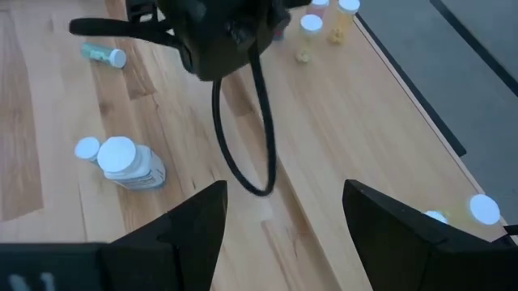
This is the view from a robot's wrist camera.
| the white bottle at <130, 164> forward distance from tips along the gripper's pointing direction | 0.145 m |
| the white cap at <484, 209> sideways distance from gripper | Right: 0.193 m |
| left or right from the jaws to the white bottle at <130, 164> | Left |
| the white cap at <484, 209> approach depth from the gripper tips | 0.110 m |
